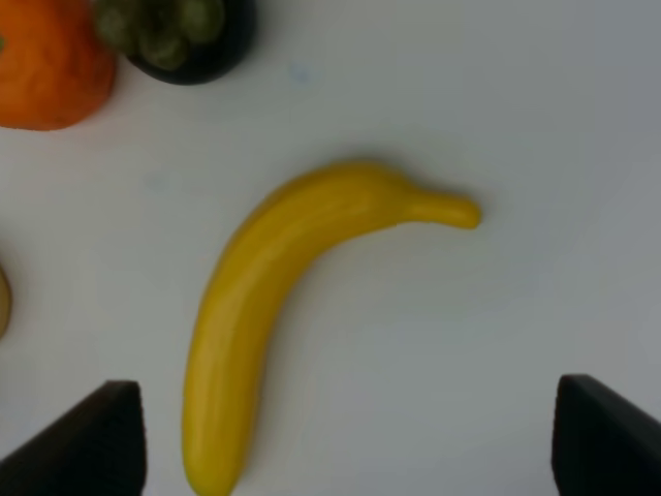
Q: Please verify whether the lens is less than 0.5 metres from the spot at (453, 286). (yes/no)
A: yes
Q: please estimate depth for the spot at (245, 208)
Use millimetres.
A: about 307 millimetres
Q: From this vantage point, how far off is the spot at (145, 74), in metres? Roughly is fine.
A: about 0.31 metres
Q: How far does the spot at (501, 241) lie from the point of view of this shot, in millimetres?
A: about 283 millimetres
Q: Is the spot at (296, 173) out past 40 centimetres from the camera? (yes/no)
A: no
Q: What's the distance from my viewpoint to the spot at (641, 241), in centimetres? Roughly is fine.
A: about 27 centimetres
